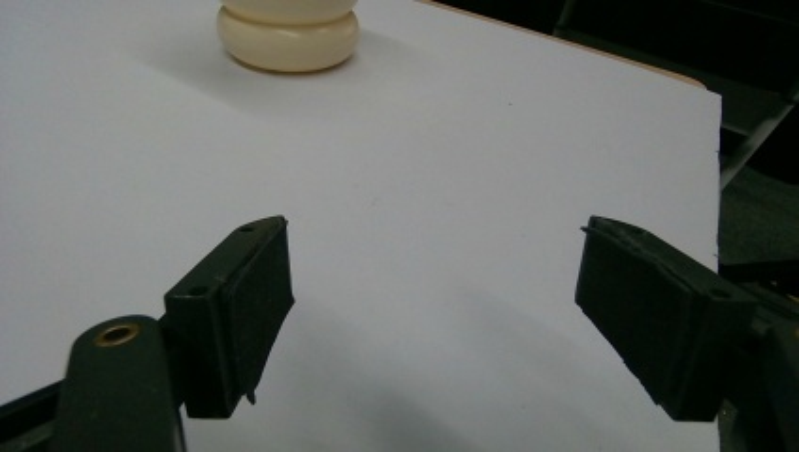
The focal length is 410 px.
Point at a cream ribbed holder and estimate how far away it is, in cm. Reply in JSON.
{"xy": [283, 34], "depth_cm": 26.7}
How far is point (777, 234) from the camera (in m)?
1.381
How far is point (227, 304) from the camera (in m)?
0.067
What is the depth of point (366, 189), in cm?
20.5
